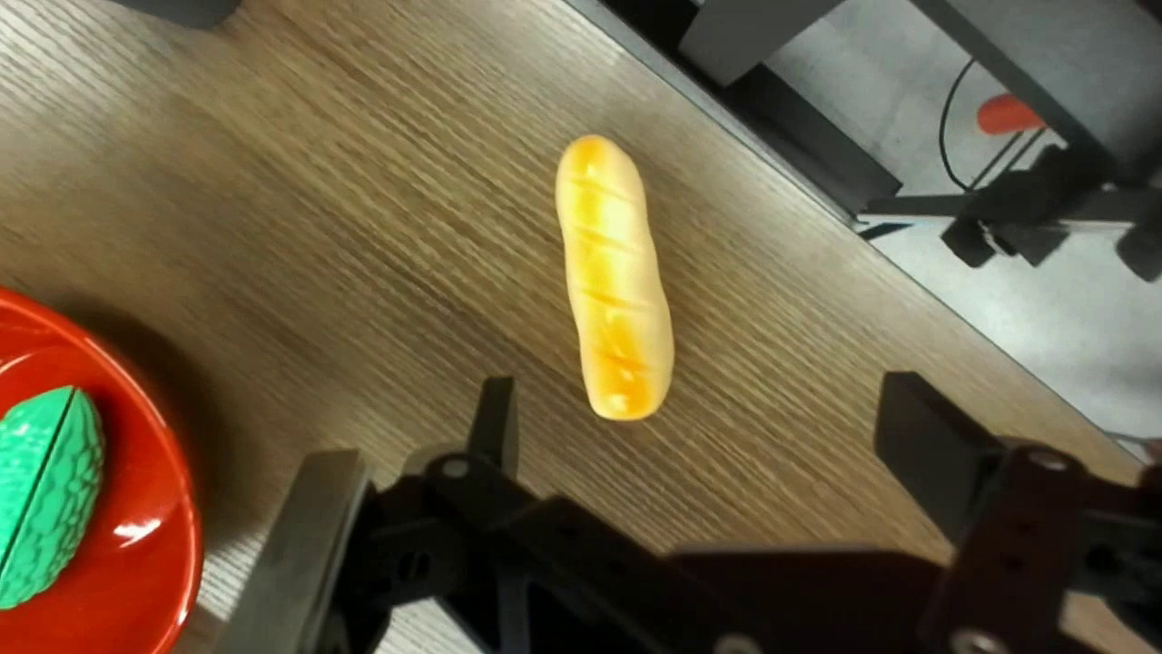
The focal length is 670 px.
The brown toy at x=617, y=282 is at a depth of 23cm.
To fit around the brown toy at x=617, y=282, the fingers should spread 3cm.
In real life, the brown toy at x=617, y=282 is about 10cm long.
